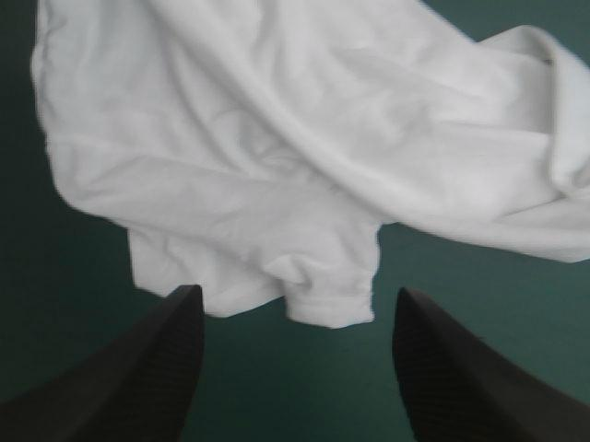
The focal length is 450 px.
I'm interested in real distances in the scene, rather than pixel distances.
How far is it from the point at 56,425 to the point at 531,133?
0.288 m

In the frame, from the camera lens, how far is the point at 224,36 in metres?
0.285

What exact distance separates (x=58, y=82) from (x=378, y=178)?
20.4cm

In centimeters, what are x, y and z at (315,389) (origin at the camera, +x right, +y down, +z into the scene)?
(1.4, 11.9, 28.7)

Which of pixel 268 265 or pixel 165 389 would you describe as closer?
pixel 165 389

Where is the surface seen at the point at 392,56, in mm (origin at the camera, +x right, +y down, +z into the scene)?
(61, -89, 283)

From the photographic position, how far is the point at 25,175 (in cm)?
28.8

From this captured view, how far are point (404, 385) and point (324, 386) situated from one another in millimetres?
189

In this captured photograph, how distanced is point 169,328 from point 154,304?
0.207 meters

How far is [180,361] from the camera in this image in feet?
0.330

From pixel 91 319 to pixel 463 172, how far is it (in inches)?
9.80

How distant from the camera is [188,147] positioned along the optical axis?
11.22 inches

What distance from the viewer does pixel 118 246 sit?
0.944 feet

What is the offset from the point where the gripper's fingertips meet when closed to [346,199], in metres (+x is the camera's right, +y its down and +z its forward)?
(0.031, -0.032, 0.161)

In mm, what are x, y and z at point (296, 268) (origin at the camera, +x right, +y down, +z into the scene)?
(1, 43, 284)

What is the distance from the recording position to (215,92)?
0.285 meters

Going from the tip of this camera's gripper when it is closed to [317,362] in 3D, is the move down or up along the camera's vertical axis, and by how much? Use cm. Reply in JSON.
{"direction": "down", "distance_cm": 7.0}

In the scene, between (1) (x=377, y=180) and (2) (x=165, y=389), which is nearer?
(2) (x=165, y=389)

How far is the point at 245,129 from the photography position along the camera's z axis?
285 millimetres

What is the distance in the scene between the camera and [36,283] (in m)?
0.289

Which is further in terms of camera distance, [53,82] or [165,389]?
[53,82]

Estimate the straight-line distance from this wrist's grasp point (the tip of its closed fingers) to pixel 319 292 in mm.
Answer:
164

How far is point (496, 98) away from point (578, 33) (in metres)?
0.071

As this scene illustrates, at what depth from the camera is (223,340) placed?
28.8cm

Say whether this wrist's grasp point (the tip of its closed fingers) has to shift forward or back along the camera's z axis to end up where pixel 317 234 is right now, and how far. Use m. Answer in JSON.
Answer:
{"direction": "forward", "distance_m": 0.161}
